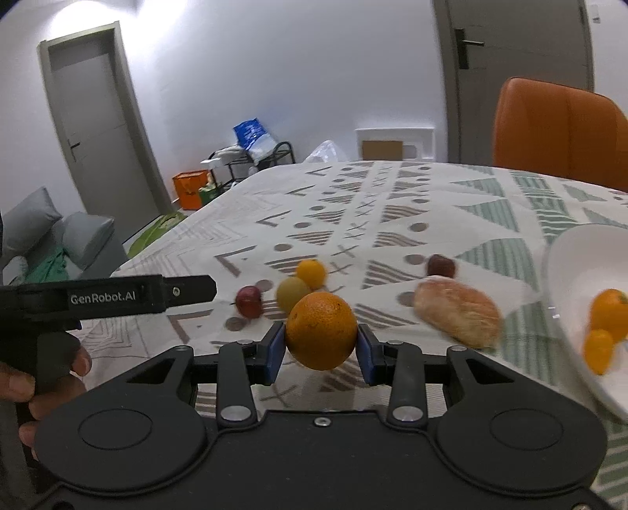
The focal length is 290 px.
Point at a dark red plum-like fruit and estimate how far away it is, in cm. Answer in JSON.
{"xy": [249, 300], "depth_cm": 21.9}
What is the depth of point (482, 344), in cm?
16.1
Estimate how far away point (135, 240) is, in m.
2.24
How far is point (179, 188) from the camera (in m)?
2.38
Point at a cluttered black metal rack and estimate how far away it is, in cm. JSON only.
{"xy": [255, 157], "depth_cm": 177.0}
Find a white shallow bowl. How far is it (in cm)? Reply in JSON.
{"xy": [569, 255], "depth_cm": 17.0}
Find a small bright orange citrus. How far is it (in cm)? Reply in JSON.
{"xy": [311, 273], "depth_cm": 23.3}
